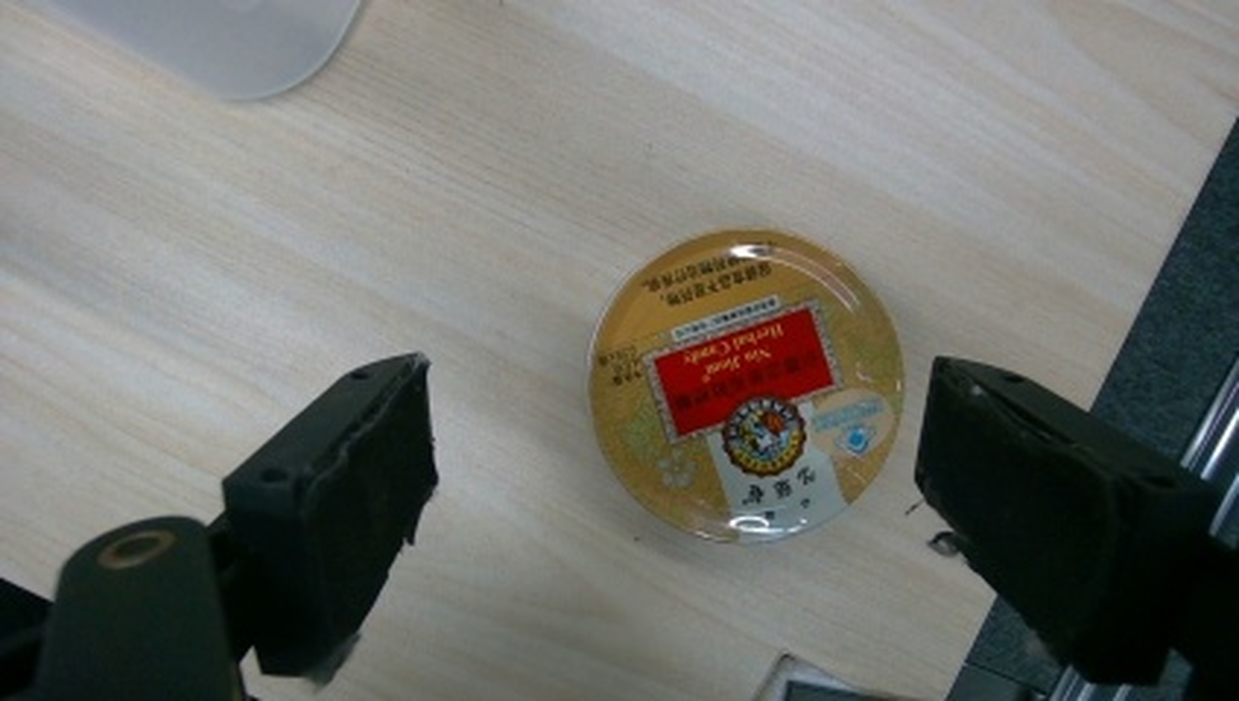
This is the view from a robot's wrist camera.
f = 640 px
how wide the round golden candy tin at (746, 363) is? Report lengths in mm. No need to be exact. Just the number. 70
Tell me how far into the scene the round golden candy tin at (746, 363) sits, measured from the camera. Report lengths in mm. No need to be exact. Just the number. 141
